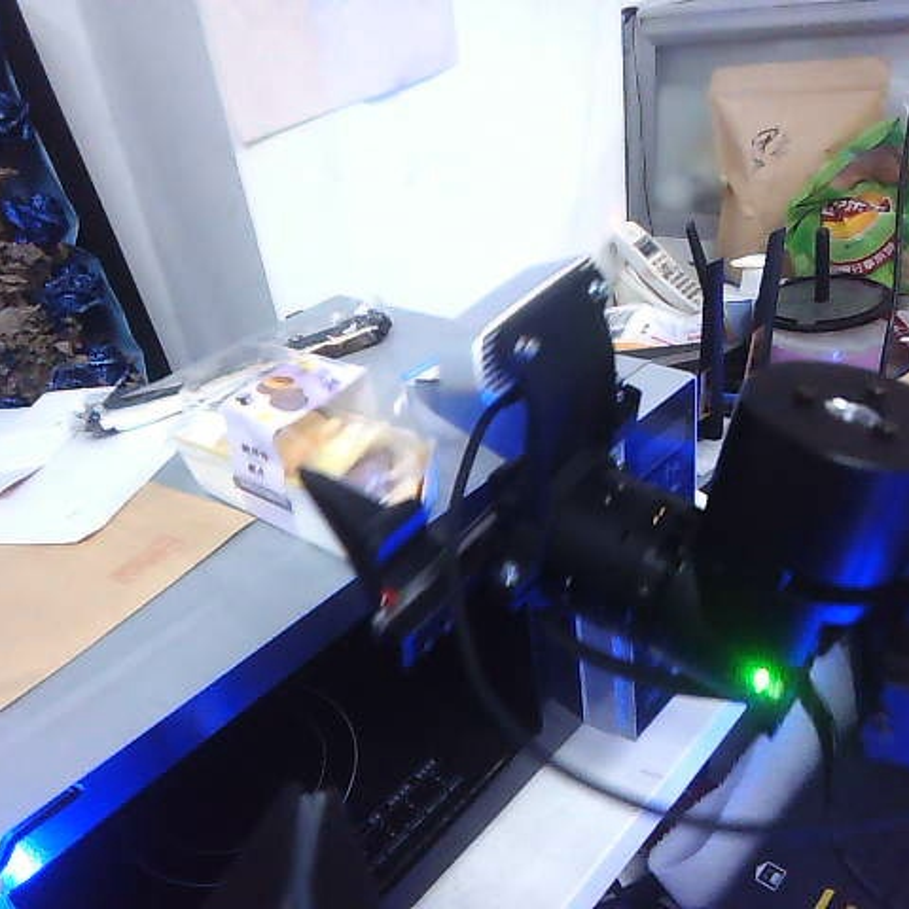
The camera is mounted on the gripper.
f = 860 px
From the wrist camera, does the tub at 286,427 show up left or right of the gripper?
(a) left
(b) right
a
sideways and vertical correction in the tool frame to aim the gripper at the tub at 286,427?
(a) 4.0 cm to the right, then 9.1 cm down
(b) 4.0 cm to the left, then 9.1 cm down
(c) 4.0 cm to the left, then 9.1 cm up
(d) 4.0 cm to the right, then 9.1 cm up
b
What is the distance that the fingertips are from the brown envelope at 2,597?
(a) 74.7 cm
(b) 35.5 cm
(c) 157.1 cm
b
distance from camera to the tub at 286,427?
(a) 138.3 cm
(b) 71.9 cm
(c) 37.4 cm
c
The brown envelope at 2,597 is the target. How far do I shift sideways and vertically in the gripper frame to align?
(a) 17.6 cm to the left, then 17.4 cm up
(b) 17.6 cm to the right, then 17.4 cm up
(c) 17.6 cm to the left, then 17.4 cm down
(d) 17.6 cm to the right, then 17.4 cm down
c
